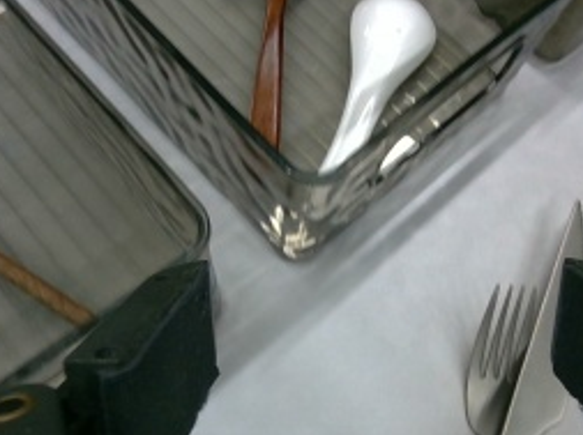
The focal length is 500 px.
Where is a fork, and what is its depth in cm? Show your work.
Location: (498, 348)
Endpoints: (473, 430), (519, 287)
Size in the image = √((519 - 473)² + (430 - 287)²) = 150 px
Actual size ≈ 6.5 cm
Depth = focal length · actual size / size in the image = 500 · 6.5 / 150 = 21.7 cm
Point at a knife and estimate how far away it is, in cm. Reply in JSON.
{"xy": [540, 397], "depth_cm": 20.2}
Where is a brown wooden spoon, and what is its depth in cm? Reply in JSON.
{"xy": [266, 104], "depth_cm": 22.1}
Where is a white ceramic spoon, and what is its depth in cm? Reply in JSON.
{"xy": [390, 31], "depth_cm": 23.4}
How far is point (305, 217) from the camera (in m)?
0.162
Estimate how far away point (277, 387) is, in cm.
19.3
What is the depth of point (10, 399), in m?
0.065
